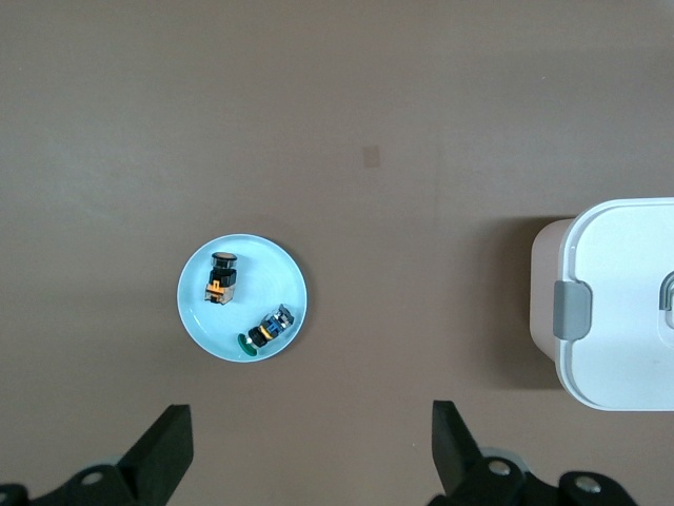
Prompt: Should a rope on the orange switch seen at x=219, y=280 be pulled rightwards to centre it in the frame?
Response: yes

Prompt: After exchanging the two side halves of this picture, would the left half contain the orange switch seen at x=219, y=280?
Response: no

